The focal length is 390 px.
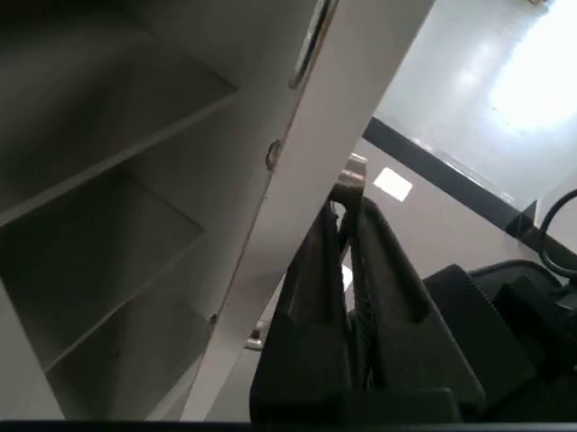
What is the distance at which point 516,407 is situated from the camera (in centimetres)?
21.4

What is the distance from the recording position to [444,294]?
9.91 inches

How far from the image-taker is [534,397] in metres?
0.215

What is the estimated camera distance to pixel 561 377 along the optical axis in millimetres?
233

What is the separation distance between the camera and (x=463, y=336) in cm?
23.3

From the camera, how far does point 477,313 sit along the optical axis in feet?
0.788

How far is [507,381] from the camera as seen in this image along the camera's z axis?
0.720ft

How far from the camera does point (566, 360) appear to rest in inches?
9.20

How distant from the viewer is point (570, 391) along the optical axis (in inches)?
8.92
